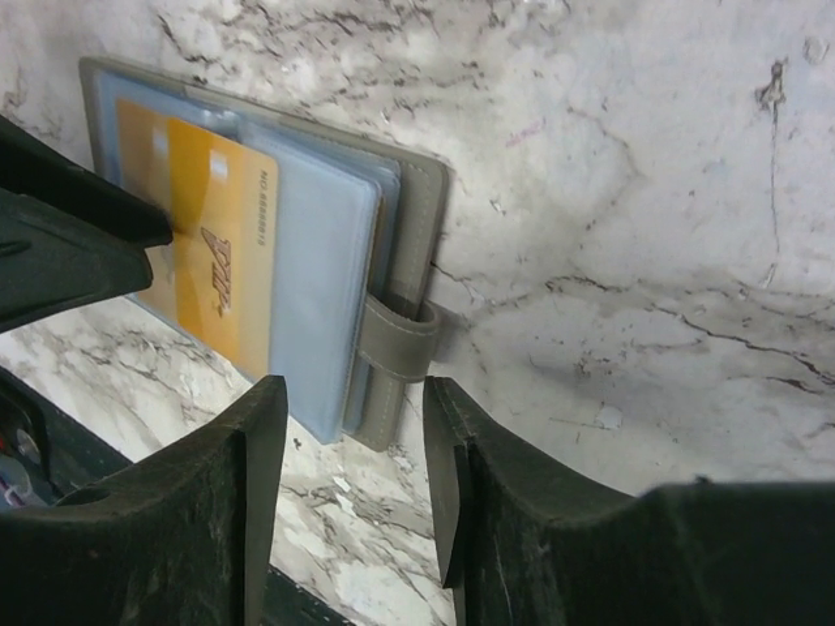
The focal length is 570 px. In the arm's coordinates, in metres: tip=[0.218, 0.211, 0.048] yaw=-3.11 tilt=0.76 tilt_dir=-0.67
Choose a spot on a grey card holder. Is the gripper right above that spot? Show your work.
Grey card holder: at (399, 320)
Where the gripper would land: (401, 356)
Gap right in the image ~ -0.002 m
Gap up in the image ~ 0.010 m
Image right, in the arm's axes = (cos(yaw), sin(yaw)) = (cos(-3.11), sin(-3.11)) = (-1.000, -0.032)
Image up, in the arm's axes = (-sin(yaw), cos(yaw)) = (0.032, -1.000)
Move = gap right * image right + gap up * image up = -0.002 * (-1.000, -0.032) + 0.010 * (0.032, -1.000) = (0.002, -0.010) m
Target = tip + move = (0.218, 0.211) + (0.002, -0.010) = (0.220, 0.201) m
Distance to move = sqrt(0.002**2 + (-0.010)**2) = 0.010 m
Lined up (within 0.02 m)? 0.010 < 0.02, so yes
